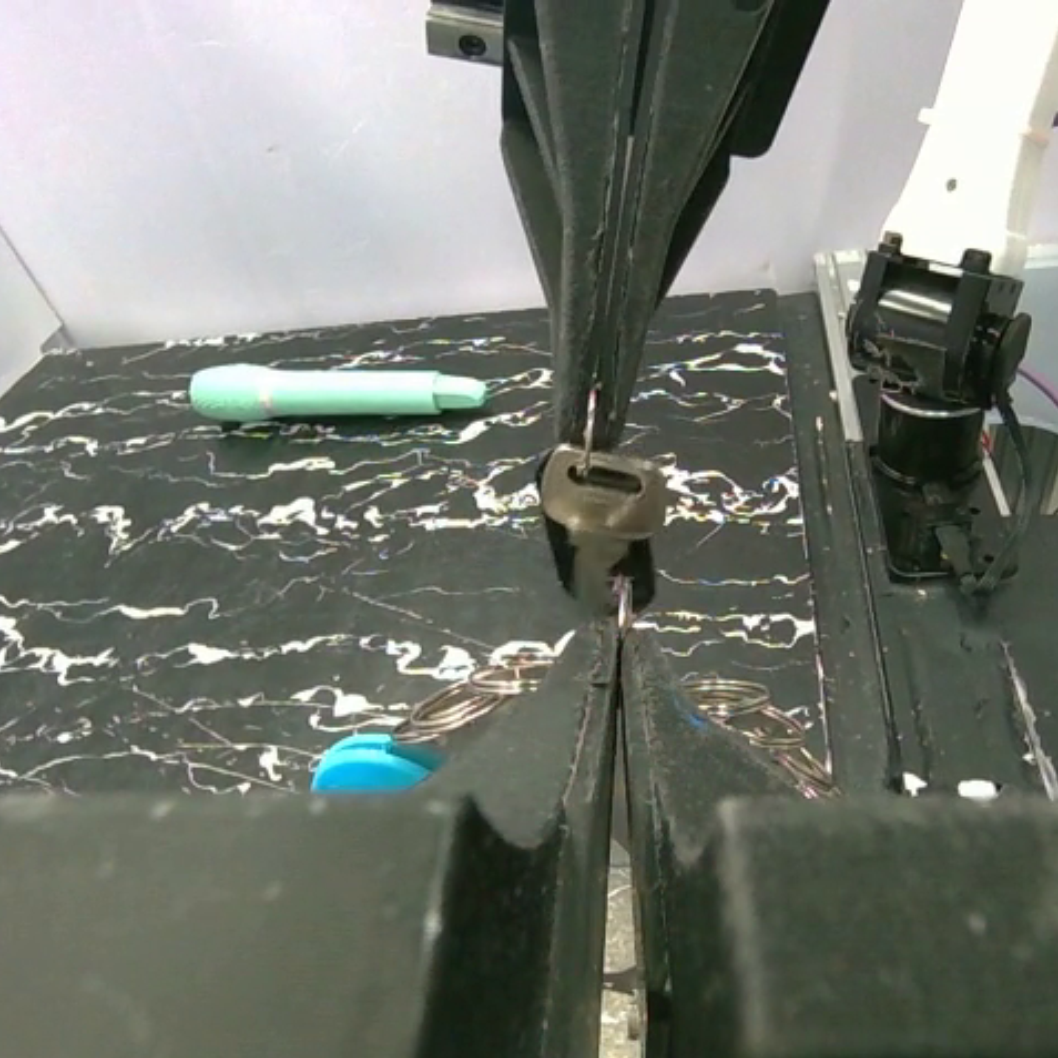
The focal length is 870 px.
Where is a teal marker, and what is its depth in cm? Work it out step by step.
Position in the image: (229, 393)
Edges: (189, 392), (484, 392)
Size in pixels = 484 − 189 = 295 px
True size ≈ 23.6 cm
Distance = focal length × true size / size in pixels = 870 × 23.6 / 295 = 69.6 cm
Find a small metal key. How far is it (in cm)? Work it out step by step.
Position in the image: (604, 500)
Edges: (548, 529), (657, 529)
Size in pixels = 657 − 548 = 109 px
True size ≈ 2.0 cm
Distance = focal length × true size / size in pixels = 870 × 2.0 / 109 = 16.0 cm
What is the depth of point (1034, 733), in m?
0.410
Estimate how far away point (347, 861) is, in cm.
3.4
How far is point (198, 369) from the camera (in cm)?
77.6
